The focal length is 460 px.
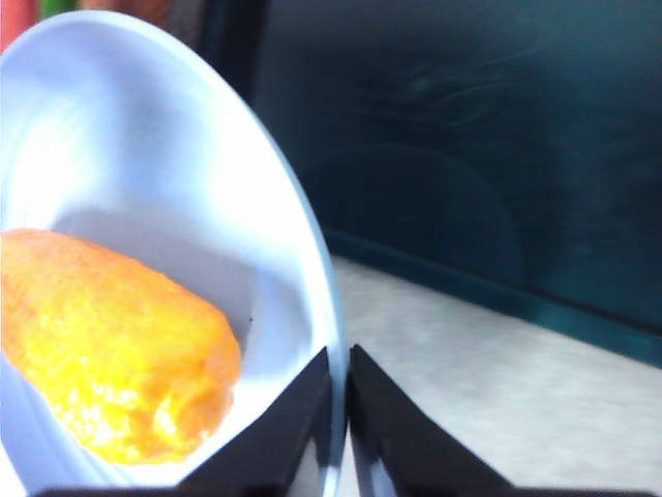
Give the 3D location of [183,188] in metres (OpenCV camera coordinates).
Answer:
(-0.049, -0.018, 0.146)

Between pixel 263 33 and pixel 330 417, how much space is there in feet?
0.669

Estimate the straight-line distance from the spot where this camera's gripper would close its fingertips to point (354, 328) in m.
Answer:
0.093

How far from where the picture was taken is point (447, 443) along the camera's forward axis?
75 millimetres

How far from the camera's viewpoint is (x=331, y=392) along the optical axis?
0.102m

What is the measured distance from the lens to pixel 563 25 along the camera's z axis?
0.545 feet

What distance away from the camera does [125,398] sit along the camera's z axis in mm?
117

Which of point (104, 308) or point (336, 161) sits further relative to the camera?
point (336, 161)

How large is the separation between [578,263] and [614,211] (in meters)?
0.021

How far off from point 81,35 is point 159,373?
0.096 metres

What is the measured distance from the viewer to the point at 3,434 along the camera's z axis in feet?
0.582

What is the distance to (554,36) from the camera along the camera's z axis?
6.60 inches

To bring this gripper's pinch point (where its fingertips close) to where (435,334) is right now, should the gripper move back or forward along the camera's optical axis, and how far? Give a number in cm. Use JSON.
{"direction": "forward", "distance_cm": 7.2}

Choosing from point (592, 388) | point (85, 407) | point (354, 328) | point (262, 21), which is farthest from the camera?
point (262, 21)

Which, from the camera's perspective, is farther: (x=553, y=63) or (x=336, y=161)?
(x=336, y=161)

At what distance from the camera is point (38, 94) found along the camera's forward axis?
0.160 m

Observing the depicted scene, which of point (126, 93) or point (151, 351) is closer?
point (151, 351)

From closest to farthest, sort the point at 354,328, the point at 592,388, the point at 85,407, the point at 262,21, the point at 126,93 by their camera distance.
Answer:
the point at 85,407
the point at 126,93
the point at 592,388
the point at 354,328
the point at 262,21

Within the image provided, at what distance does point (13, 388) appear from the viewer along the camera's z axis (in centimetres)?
18.5

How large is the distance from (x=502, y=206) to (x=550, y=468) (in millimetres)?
99

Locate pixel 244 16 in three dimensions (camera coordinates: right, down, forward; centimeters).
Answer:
(-4.9, -12.0, 24.4)

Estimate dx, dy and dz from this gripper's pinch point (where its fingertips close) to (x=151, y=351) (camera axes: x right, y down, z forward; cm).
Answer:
(-5.0, -0.2, 0.0)

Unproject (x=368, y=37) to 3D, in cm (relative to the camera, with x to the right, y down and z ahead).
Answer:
(1.3, -9.2, 20.7)

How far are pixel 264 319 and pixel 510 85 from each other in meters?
0.125

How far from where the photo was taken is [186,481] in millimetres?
66

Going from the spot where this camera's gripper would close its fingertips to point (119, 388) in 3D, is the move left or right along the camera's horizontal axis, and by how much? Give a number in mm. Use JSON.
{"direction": "left", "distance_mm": 56}

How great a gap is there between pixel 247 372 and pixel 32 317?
2.55 inches
